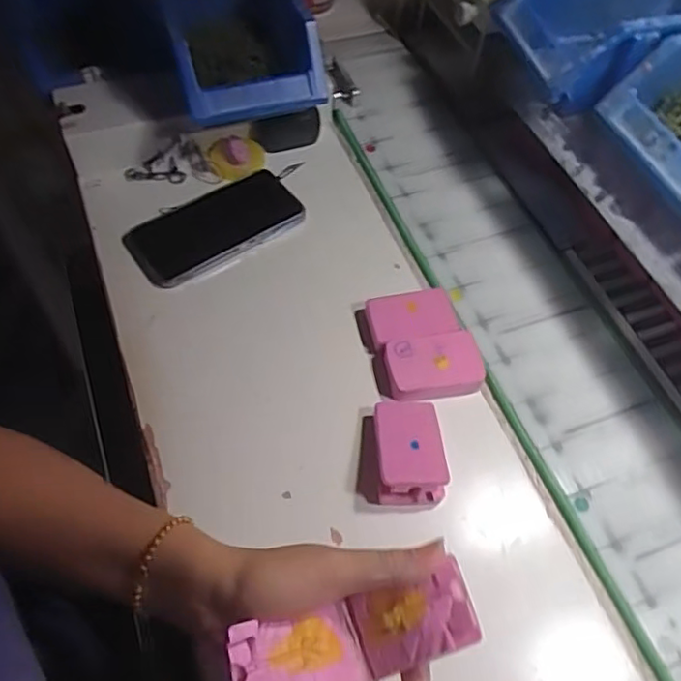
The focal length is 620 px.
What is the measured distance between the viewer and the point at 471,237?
0.55 metres

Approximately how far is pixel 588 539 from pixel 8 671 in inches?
13.72

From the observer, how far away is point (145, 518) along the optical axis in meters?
0.35

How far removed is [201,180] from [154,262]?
0.352 feet

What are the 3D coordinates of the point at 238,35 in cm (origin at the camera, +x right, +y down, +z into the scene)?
(-9.9, -29.7, 60.4)

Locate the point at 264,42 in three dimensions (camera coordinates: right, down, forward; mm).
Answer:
(-72, -283, 589)

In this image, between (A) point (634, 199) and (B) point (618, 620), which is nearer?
(B) point (618, 620)

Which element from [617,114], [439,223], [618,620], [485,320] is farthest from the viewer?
[439,223]

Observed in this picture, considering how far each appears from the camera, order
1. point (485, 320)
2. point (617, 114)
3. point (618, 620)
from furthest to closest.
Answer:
1. point (485, 320)
2. point (617, 114)
3. point (618, 620)

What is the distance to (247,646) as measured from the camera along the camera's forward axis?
0.30 meters

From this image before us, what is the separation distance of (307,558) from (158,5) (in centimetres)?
53.6

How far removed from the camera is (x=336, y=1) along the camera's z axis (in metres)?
0.78

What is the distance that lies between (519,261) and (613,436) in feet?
0.55

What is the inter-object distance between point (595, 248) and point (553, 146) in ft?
0.40

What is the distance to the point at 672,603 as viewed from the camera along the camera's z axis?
1.288 ft

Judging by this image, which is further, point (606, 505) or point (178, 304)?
point (178, 304)

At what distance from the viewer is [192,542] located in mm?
335

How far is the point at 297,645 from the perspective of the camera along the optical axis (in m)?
0.31

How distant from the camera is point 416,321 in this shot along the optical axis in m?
0.49

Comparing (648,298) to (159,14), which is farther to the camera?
(159,14)

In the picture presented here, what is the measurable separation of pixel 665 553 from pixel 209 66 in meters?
0.58

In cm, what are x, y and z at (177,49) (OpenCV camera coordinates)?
(-13.6, -24.2, 51.6)

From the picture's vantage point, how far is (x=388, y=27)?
28.66 inches
